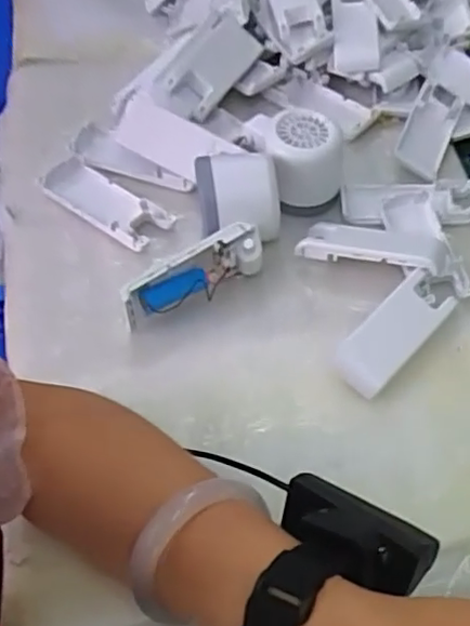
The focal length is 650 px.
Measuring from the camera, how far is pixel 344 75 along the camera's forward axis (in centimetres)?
61.0

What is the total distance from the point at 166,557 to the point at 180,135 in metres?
0.371

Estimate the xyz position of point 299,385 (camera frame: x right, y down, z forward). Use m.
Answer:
(0.042, 0.048, 0.420)

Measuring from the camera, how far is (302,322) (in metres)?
0.454

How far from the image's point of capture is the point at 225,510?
0.275m

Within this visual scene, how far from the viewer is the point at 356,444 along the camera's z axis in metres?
0.388

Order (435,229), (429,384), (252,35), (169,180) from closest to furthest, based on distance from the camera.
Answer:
(429,384)
(435,229)
(169,180)
(252,35)

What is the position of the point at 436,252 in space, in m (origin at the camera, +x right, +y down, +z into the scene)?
(0.145, -0.041, 0.470)

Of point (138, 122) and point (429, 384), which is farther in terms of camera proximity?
point (138, 122)

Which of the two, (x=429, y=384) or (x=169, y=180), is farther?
(x=169, y=180)

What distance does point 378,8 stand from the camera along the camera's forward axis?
2.054 ft

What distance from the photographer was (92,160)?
0.570 meters

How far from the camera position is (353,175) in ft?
1.794

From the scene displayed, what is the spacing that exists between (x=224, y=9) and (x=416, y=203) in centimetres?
25.4

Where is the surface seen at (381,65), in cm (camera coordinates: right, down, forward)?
(12.9, -20.3, 60.3)

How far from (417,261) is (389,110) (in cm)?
19.2

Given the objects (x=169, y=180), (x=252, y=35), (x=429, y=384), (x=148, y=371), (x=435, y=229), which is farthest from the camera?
(x=252, y=35)

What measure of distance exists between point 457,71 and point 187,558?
510mm

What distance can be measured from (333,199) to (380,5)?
20.6 centimetres

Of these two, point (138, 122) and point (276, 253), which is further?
point (138, 122)

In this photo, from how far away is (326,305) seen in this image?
18.12 inches

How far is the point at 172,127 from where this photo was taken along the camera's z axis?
1.843 ft

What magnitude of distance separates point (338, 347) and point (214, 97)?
26.1cm
